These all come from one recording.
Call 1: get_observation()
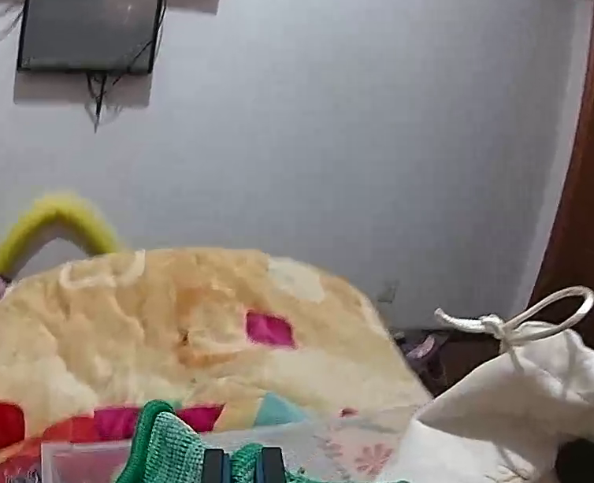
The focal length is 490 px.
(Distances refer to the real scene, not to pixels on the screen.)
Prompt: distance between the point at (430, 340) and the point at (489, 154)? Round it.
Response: roughly 91cm

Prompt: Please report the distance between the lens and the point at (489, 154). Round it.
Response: 200cm.

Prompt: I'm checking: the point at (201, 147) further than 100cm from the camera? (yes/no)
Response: yes

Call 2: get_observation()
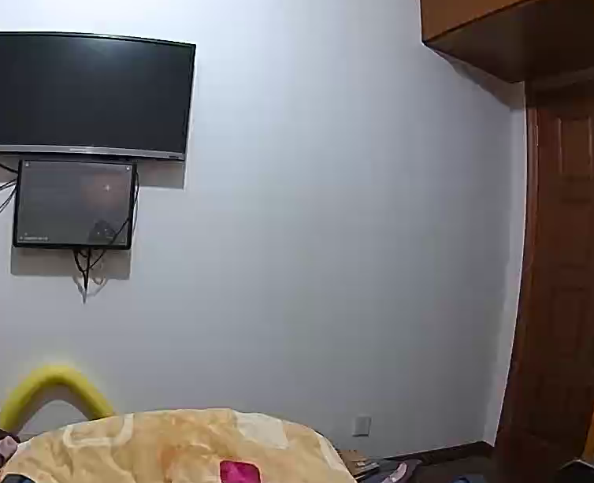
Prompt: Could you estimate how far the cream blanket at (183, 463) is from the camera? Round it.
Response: Looks like 83cm.

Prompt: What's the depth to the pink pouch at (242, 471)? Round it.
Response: I'd say 86cm.

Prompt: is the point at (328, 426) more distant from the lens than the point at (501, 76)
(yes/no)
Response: no

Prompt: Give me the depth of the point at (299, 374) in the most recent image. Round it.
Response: It's roughly 190cm from the lens.

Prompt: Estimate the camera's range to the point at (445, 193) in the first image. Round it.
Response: Close to 198cm.

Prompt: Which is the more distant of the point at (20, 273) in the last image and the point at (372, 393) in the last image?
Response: My answer is the point at (372, 393) in the last image.

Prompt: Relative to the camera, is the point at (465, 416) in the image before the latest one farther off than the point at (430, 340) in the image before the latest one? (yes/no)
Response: no

